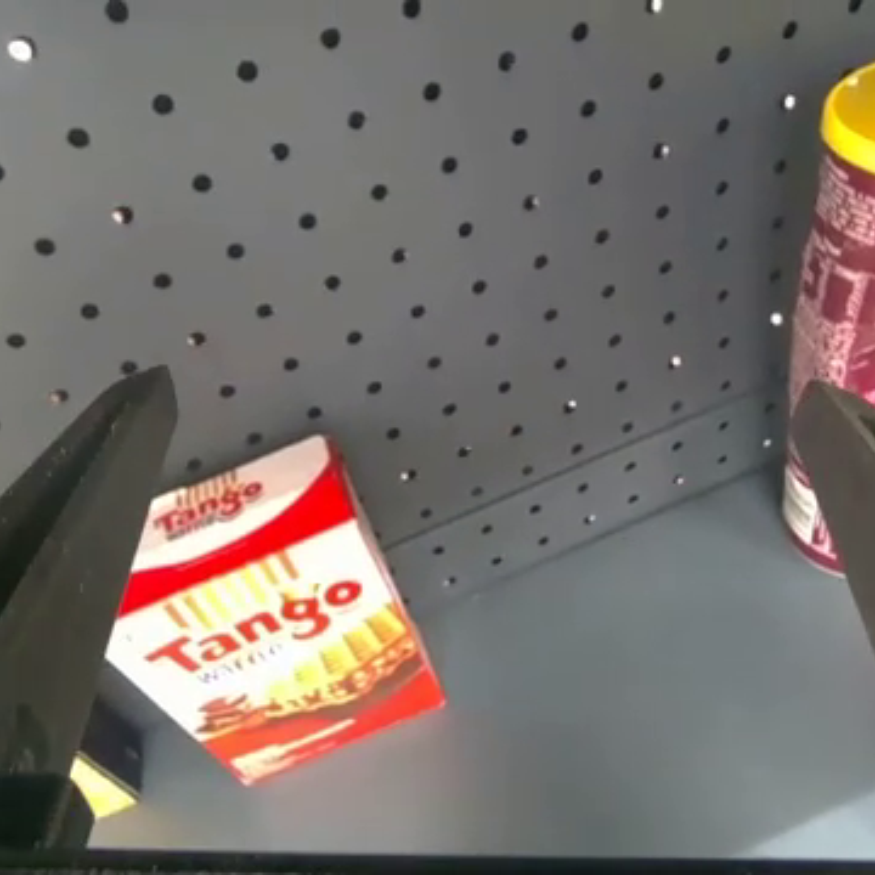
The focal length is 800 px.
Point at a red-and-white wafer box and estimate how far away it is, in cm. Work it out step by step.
Pixel: (266, 640)
Edges: (122, 673), (386, 566)
Apparent size = sqrt((386 - 122)**2 + (673 - 566)**2) = 285 px
Real size ~ 10.1 cm
Distance = focal length * real size / apparent size = 800 * 10.1 / 285 = 28.4 cm
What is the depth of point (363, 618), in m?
0.305
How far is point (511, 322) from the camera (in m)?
0.312
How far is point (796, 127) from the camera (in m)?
0.297
